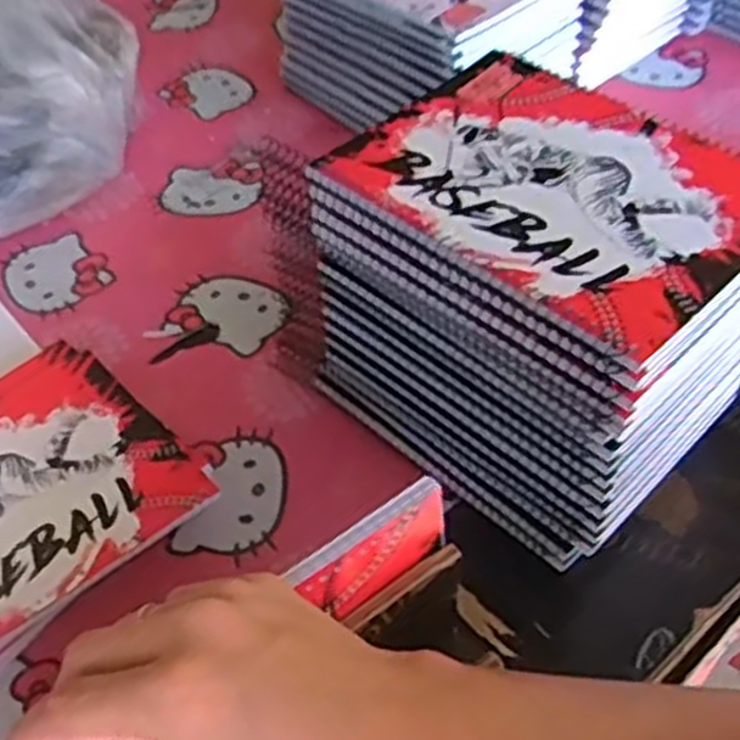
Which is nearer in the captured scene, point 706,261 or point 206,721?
point 206,721

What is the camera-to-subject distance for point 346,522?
558mm

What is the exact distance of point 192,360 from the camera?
0.659 m

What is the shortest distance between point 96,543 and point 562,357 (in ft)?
0.875

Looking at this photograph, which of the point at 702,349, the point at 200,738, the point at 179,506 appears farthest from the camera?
the point at 179,506

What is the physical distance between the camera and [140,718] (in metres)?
0.283

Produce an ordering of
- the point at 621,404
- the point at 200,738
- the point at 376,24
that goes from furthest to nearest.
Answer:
the point at 376,24 → the point at 621,404 → the point at 200,738

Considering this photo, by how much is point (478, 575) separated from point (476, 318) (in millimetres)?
161

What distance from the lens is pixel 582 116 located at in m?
0.515

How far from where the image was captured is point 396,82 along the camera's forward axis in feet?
2.557

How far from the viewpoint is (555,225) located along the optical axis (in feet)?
1.490

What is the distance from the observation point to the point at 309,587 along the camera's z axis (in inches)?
14.66

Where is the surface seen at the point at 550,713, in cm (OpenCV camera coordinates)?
(6.4, 12.3, 34.1)

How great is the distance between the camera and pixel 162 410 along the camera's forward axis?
62.5 cm

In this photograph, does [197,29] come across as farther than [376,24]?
Yes

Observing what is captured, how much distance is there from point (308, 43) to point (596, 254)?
47.8 cm

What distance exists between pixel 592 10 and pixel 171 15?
1.414 feet

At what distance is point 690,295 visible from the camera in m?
0.422

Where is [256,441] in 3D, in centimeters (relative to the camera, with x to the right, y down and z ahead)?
(-7.3, 4.6, 60.6)

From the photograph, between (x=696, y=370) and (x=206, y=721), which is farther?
(x=696, y=370)

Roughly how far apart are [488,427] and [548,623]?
11.1 centimetres

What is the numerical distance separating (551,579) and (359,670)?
244 mm

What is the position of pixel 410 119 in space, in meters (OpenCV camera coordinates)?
(0.022, -0.134, 0.513)
